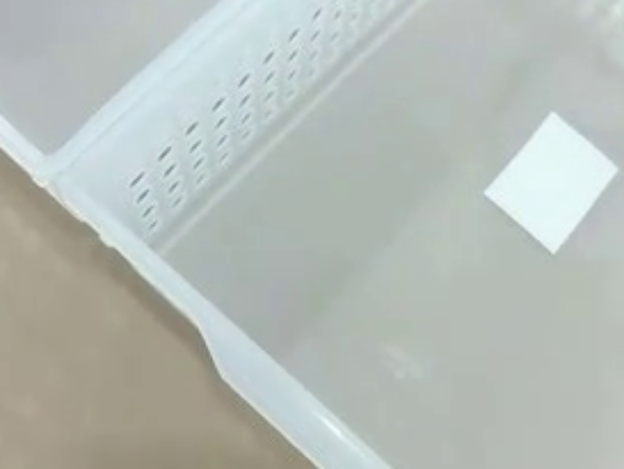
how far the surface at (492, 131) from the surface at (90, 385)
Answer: roughly 7.5 inches
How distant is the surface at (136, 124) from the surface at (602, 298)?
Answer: roughly 7.6 inches
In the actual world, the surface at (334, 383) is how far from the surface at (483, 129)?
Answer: roughly 4.8 inches
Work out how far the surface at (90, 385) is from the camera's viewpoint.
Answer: roughly 11.1 inches
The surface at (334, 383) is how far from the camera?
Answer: roughly 11.8 inches
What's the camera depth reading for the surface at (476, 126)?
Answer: roughly 13.3 inches
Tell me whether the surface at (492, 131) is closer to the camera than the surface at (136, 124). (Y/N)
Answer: N
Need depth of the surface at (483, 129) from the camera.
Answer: roughly 13.3 inches
